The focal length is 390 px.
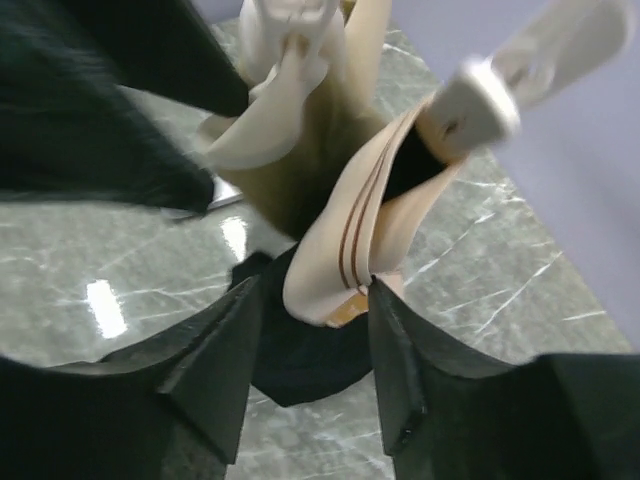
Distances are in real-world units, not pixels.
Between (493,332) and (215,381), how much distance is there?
46.1 cm

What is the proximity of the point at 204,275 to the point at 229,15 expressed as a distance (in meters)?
0.40

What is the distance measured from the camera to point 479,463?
47 millimetres

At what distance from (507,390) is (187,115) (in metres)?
0.56

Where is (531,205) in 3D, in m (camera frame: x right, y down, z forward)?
(0.287, -0.046, 0.551)

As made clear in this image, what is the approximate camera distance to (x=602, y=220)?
47.7 cm

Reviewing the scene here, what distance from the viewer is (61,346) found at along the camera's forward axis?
0.41m

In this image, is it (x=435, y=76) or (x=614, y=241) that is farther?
(x=435, y=76)

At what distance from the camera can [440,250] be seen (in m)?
0.51

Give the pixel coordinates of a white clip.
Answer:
(480, 105)

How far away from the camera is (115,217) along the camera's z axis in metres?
0.47

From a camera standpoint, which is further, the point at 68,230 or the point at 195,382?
the point at 68,230

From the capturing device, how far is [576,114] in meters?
0.46

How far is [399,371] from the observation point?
0.08m

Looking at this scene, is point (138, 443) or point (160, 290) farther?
point (160, 290)

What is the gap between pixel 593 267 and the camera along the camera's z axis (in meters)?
0.51

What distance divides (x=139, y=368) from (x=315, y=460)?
1.324ft

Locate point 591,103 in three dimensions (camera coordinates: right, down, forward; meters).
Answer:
(0.299, -0.152, 0.440)
